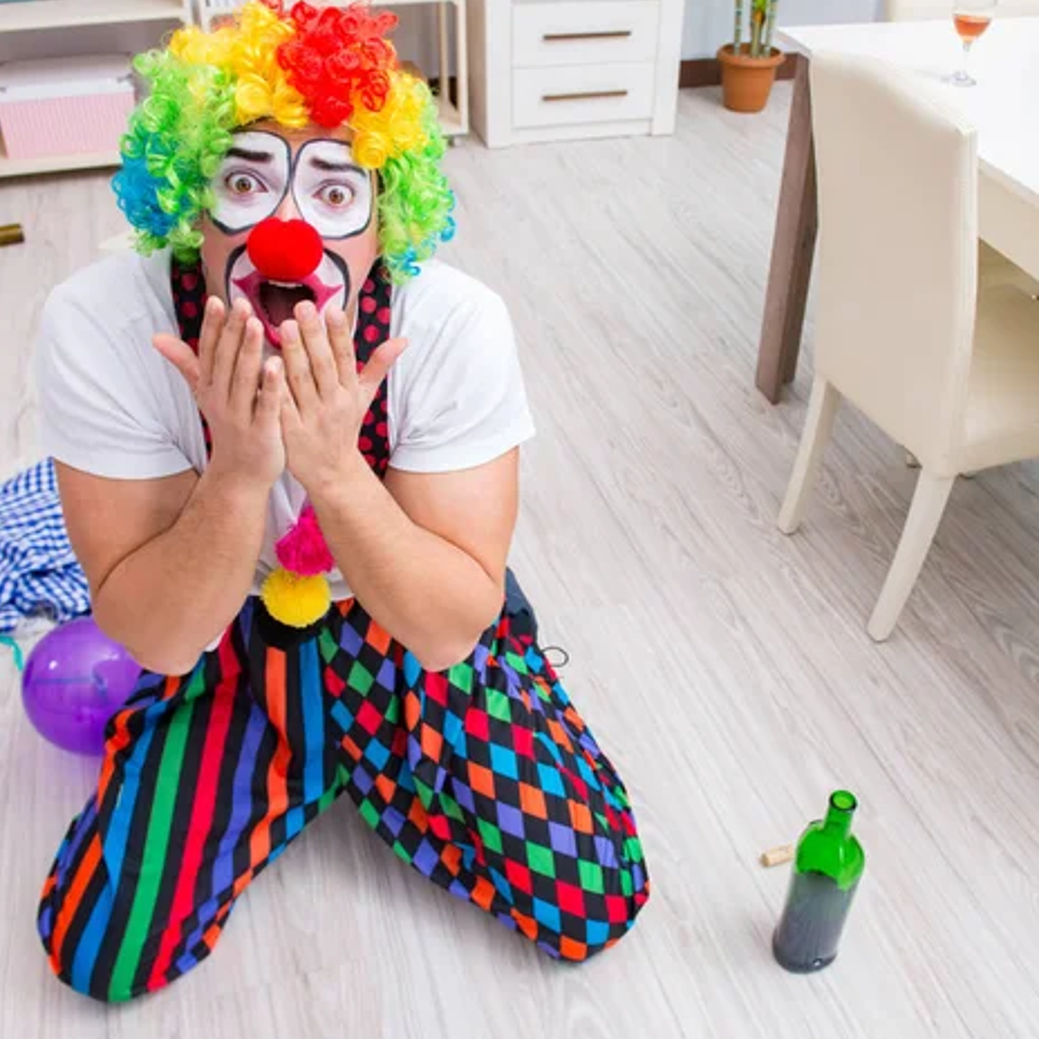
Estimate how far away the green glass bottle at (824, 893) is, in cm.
123.3
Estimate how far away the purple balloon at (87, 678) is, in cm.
152.8
